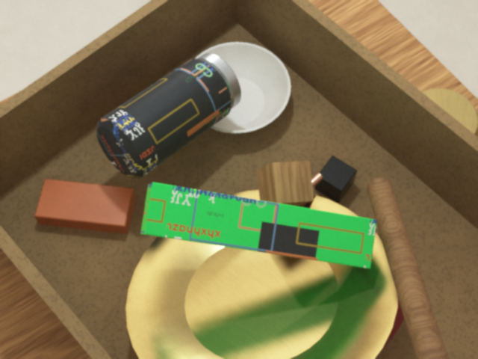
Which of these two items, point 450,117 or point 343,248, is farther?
point 450,117

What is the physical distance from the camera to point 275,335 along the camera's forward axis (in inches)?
25.72

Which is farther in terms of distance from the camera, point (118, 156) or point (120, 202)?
point (120, 202)

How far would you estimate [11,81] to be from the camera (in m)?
1.97

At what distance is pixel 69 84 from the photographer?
757mm

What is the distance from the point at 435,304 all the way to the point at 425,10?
1.48 meters

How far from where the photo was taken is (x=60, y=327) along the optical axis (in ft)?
2.43

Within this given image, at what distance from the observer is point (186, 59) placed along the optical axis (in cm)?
88.5

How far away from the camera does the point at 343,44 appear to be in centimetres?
75.2

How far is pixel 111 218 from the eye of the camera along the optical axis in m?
0.77

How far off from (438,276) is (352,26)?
0.33m

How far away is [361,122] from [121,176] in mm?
278

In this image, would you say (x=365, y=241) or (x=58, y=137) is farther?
(x=58, y=137)

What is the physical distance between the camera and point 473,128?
799mm

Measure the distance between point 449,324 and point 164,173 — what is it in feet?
1.12

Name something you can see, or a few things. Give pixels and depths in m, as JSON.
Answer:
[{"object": "cube", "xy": [336, 179], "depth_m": 0.774}, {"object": "box", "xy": [258, 225], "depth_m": 0.629}]

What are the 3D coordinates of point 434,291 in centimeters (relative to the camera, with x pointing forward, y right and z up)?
(74.9, 20.1, -11.5)

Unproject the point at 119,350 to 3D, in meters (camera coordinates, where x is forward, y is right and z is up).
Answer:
(0.726, -0.119, -0.170)
